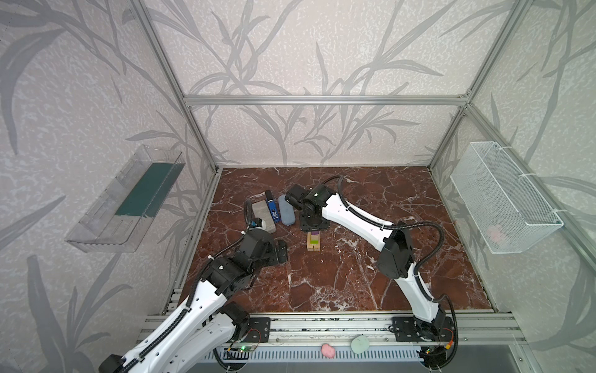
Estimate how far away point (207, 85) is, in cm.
93.7
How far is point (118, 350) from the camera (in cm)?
67.1
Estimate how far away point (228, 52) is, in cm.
84.3
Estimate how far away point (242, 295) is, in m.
0.827
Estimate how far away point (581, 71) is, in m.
0.586
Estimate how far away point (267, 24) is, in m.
0.780
